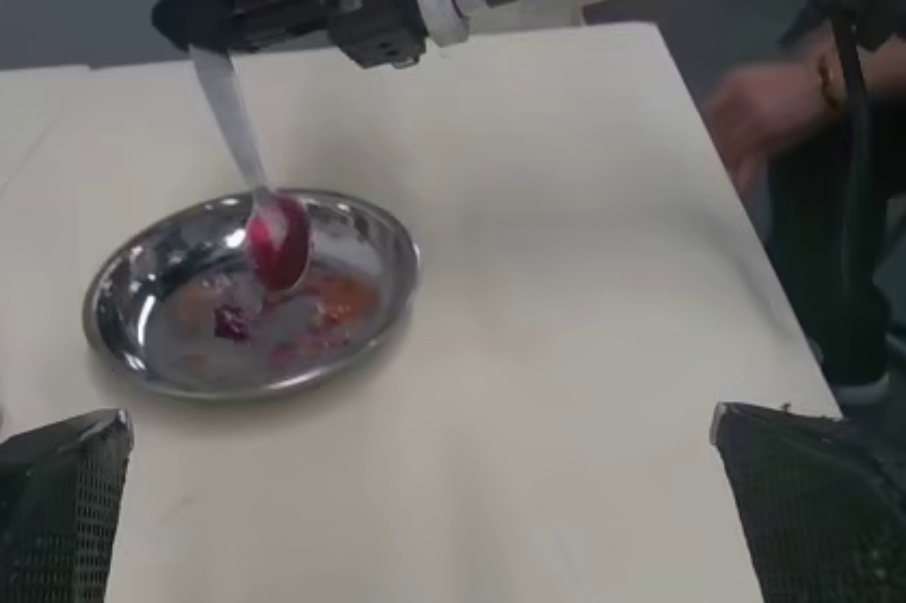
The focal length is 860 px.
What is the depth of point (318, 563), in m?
0.272
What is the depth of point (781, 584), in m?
0.087
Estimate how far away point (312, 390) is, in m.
0.331
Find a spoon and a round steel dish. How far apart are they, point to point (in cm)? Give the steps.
Spoon: pixel (275, 230), depth ≈ 34.8 cm
Round steel dish: pixel (178, 312), depth ≈ 37.1 cm
Offset in the image plane ≈ 5.4 cm
Depth offset = 37.1 − 34.8 = 2.3 cm
Distance = √(offset in the image plane² + depth offset²) = √(5.4² + 2.3²) = 5.9 cm
